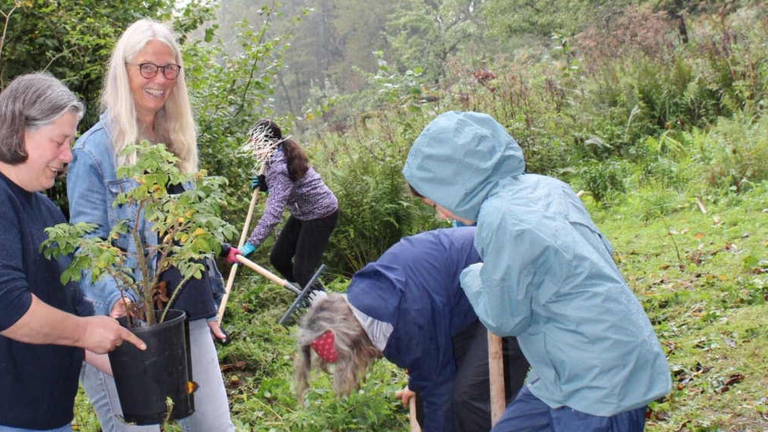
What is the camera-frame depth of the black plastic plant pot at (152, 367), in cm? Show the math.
Opposite edges: (170, 310), (170, 420)
Actual size across the view: about 34.7 cm
Size in the image = 420 - 310 = 110 px
Focal length: about 700 px
Depth = focal length * actual size / size in the image = 700 * 34.7 / 110 = 220.8 cm
